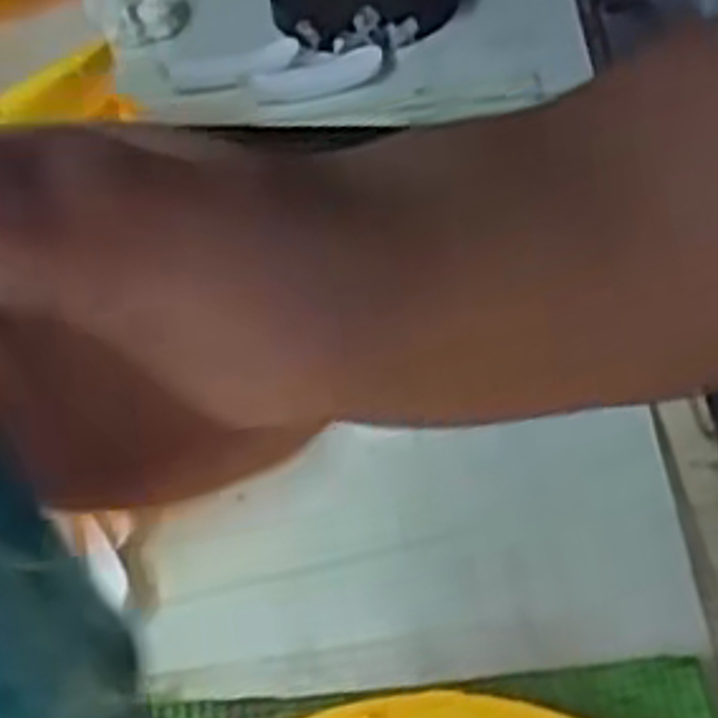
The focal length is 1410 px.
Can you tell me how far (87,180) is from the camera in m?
0.172

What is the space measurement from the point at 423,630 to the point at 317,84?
0.306 meters

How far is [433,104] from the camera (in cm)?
66.2

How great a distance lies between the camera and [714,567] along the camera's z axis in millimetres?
475

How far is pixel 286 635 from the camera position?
1.533 ft

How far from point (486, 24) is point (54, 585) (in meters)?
0.552

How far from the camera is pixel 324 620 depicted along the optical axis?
0.469 metres

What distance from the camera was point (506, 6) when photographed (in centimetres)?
71.7

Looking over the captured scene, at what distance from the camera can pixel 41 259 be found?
16.4 cm

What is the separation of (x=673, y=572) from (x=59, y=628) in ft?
1.008

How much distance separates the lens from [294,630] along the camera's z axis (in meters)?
0.468

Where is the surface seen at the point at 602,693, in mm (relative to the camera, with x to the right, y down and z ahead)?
(74, 100, 433)

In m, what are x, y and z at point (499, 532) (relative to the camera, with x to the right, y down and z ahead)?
(0.048, 0.058, 0.484)

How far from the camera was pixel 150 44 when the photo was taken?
28.19 inches

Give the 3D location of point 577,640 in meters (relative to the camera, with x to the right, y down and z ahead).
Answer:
(0.072, 0.091, 0.469)
